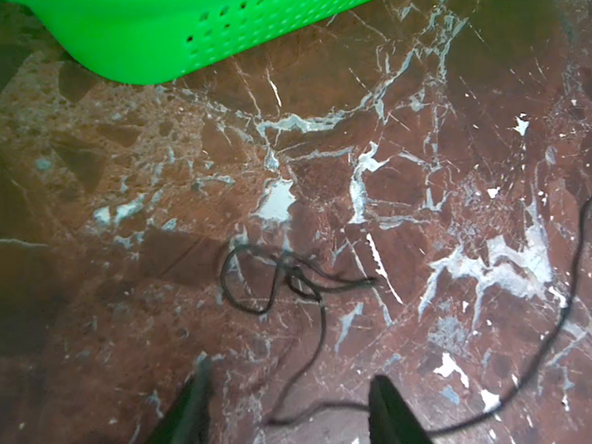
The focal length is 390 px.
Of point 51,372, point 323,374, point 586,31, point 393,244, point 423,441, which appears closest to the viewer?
point 423,441

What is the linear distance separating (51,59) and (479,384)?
228 mm

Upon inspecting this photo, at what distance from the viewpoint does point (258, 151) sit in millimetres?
175

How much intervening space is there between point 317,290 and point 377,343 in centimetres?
3.3

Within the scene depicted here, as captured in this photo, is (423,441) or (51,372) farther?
(51,372)

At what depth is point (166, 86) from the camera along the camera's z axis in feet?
0.556

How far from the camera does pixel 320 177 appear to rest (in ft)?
0.594

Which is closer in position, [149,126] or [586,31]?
[149,126]

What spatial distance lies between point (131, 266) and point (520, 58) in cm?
25.2

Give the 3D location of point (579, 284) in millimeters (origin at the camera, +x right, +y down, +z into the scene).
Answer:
(148, 29, 209)

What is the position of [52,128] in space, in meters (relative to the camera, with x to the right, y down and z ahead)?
(-0.099, -0.036, 0.152)

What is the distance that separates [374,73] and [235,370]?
152 mm

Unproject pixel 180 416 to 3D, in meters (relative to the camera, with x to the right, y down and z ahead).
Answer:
(-0.023, 0.036, 0.082)

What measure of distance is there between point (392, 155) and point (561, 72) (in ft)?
0.485

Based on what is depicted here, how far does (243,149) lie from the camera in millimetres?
173

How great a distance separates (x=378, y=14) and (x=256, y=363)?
185 millimetres

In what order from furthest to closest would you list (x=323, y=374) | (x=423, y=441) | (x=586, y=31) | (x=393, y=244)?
(x=586, y=31) > (x=393, y=244) > (x=323, y=374) > (x=423, y=441)

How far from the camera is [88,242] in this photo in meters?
0.147

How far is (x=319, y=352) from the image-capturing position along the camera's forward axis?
163mm

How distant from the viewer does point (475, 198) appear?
0.666 feet

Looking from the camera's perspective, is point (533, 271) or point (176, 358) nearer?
point (176, 358)

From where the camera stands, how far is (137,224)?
154 mm

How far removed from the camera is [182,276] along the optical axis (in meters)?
0.154
